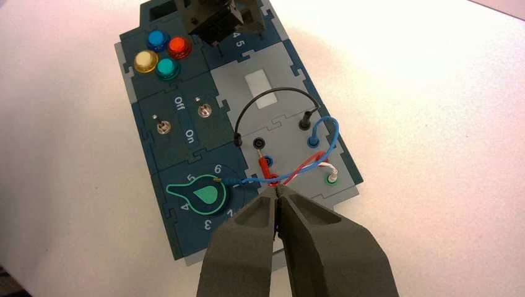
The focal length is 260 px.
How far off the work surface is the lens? 37.3 cm.
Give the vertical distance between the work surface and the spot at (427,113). 0.0 cm.
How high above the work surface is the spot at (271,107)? 8.6 cm.
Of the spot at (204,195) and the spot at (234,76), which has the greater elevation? The spot at (204,195).
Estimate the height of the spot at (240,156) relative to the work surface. 8.6 cm.
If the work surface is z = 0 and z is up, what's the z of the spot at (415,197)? 0.0 cm.
